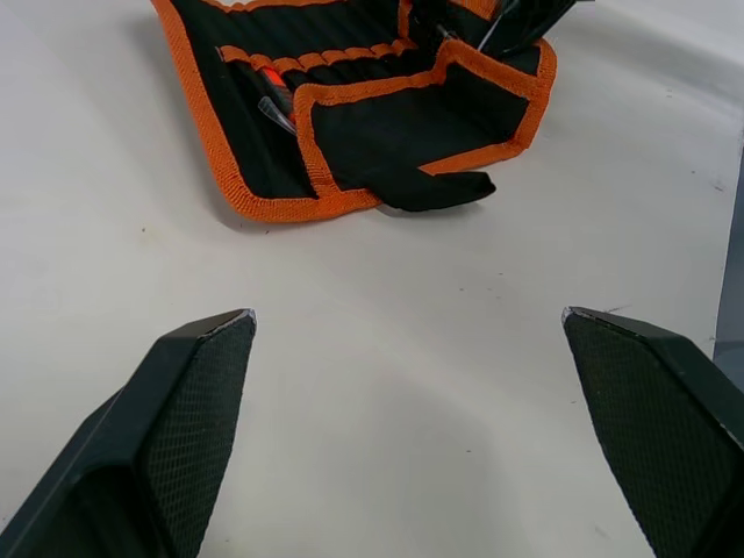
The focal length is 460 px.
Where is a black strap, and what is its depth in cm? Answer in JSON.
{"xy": [436, 191], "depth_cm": 19.2}
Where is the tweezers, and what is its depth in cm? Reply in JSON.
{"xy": [274, 109], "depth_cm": 19.6}
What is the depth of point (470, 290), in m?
0.18
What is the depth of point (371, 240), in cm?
19.2
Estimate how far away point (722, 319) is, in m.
0.19
